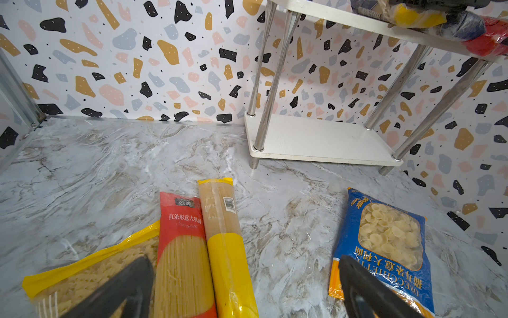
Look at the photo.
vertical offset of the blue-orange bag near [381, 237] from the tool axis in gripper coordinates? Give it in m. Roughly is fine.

Down by 0.21 metres

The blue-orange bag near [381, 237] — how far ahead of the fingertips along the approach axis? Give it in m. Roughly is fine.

0.21 metres

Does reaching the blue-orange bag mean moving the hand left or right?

Right

